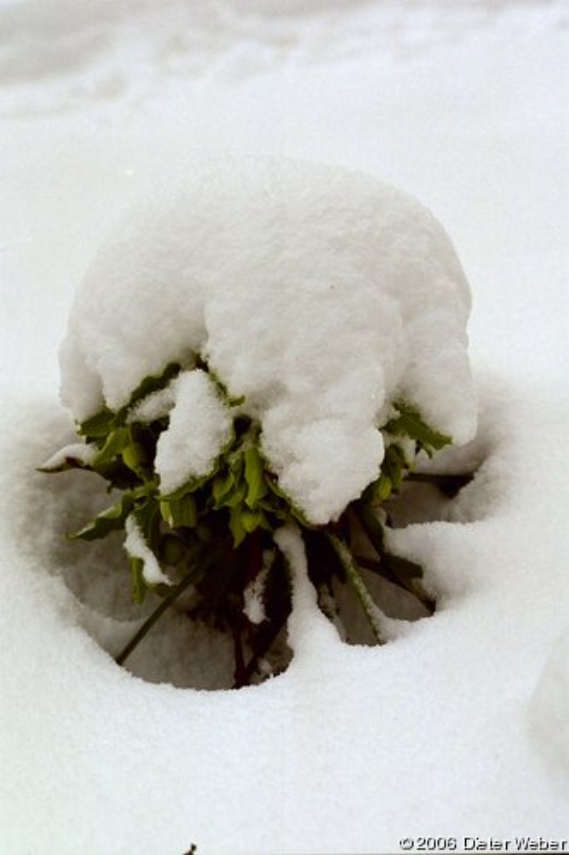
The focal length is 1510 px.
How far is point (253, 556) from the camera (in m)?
1.281
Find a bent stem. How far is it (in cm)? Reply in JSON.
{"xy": [164, 606], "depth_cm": 127.4}
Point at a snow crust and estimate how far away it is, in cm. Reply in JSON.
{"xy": [277, 320], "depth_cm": 118.9}
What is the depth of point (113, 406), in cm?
124.0
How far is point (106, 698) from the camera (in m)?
1.154
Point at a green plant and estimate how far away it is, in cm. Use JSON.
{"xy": [238, 524], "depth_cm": 121.8}
